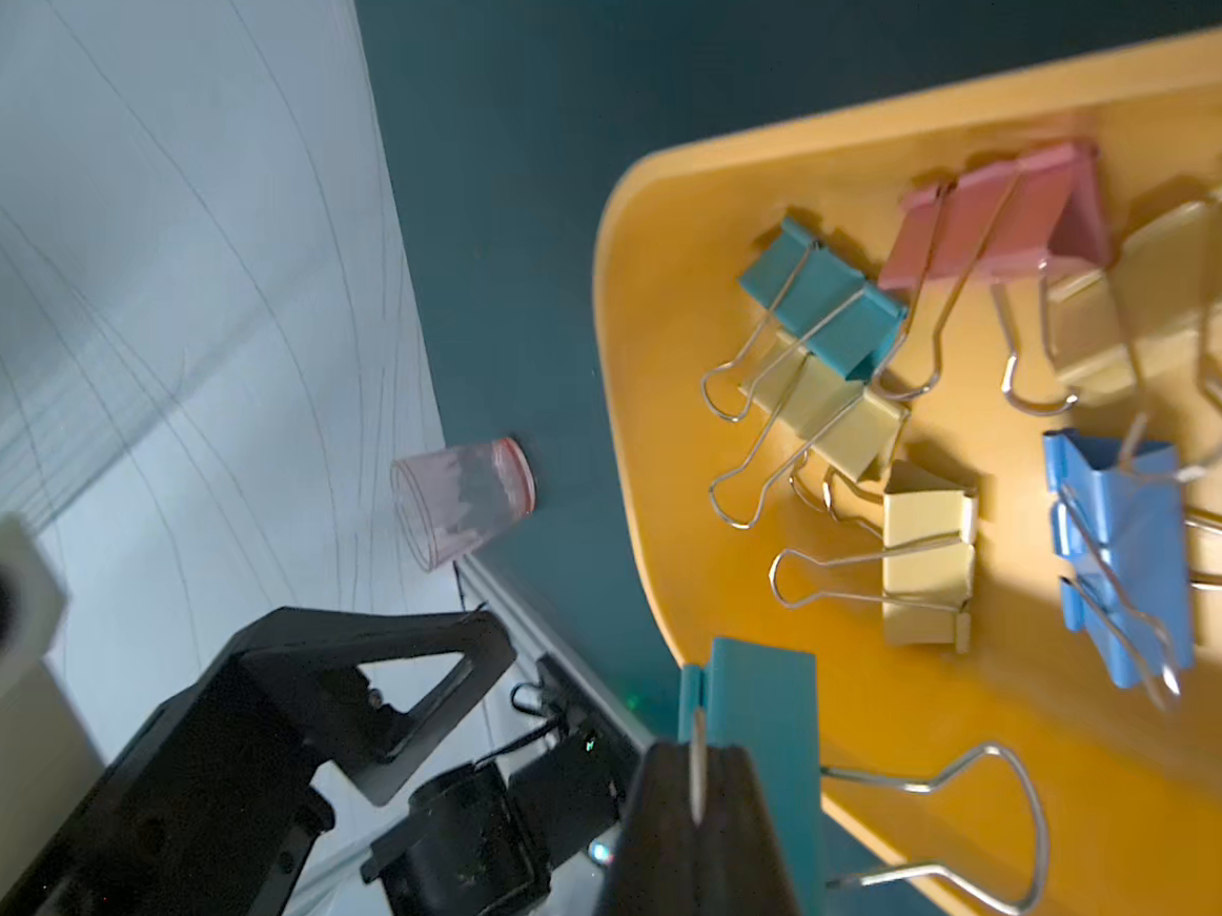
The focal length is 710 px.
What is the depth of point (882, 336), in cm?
20.5
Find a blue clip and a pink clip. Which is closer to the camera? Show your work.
Blue clip: at (810, 289), depth: about 22.0 cm
Pink clip: at (1055, 228), depth: about 15.2 cm
Comparison: 15.2 < 22.0
Closer to the camera: pink clip
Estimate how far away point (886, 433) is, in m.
0.214
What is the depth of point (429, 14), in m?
0.440
